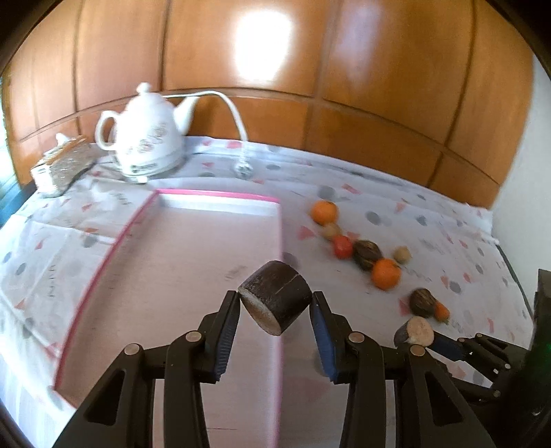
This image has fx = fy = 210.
Estimate the camera's range to the tomato at [343, 246]. (in centimeters) Answer in a sentence.
Answer: The depth is 25.4 centimeters.
Say whether the pink-rimmed tray at [220, 198] is located less than 18 centimeters from the camera that shot this. Reply YES or NO.
Answer: NO
camera to the white kettle at [148, 138] distance pls
(in centimeters) Tell me briefly.
Answer: Somewhere near 29.7 centimeters.
closest to cam between the point at [268, 228] and the dark cut root chunk at [276, 302]? Answer in a sentence.
Answer: The dark cut root chunk at [276, 302] is nearer.
distance from the white kettle at [148, 138] to the pink-rimmed tray at [220, 198] (centimeters)? Tell me briefly.
Answer: Roughly 19.3 centimeters in a straight line.
